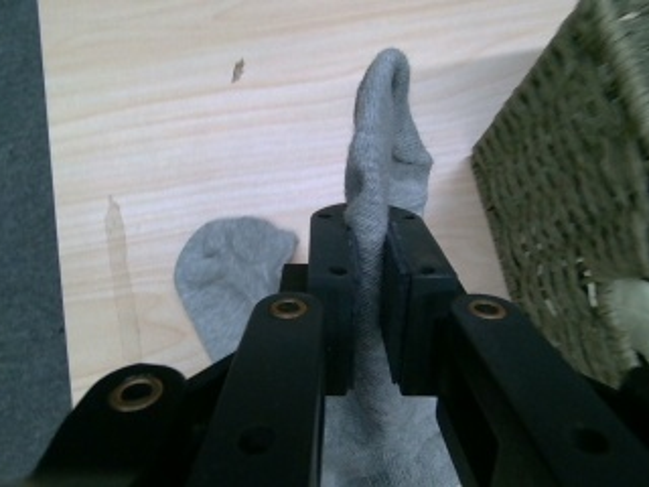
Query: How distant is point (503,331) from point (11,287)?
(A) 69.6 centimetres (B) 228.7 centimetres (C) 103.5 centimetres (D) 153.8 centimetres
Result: (C)
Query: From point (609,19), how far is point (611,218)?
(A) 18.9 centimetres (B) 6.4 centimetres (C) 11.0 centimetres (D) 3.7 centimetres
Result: (B)
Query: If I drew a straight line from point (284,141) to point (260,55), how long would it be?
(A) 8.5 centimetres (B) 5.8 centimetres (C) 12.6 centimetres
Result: (B)
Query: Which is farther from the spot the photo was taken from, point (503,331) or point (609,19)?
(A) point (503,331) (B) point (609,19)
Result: (B)
